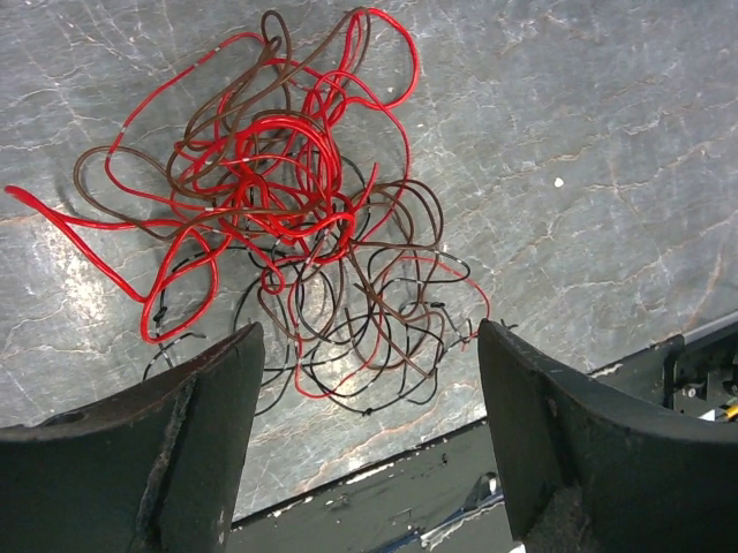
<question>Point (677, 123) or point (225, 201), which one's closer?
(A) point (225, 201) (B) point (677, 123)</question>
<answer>A</answer>
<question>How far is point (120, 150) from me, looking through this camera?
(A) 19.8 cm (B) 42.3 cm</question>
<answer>A</answer>
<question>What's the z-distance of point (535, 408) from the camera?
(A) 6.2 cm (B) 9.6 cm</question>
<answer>B</answer>
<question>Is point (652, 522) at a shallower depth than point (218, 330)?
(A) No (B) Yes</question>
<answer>B</answer>
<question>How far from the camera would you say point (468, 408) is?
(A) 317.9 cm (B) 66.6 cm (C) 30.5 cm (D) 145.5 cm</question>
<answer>C</answer>
